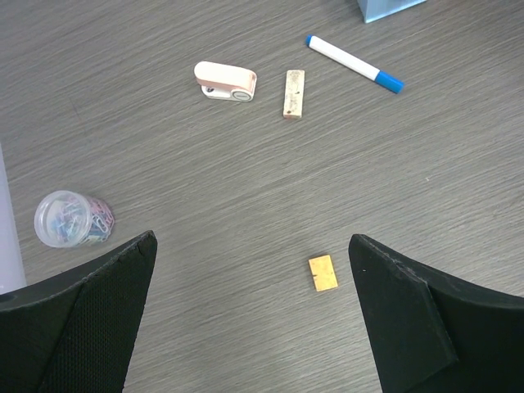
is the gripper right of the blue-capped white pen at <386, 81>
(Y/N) N
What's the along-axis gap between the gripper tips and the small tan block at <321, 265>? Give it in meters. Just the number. 0.070
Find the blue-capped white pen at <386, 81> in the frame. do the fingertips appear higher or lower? lower
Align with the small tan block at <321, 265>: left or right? right
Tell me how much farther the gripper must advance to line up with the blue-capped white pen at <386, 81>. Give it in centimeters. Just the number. 23.4
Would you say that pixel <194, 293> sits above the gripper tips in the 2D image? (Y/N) N
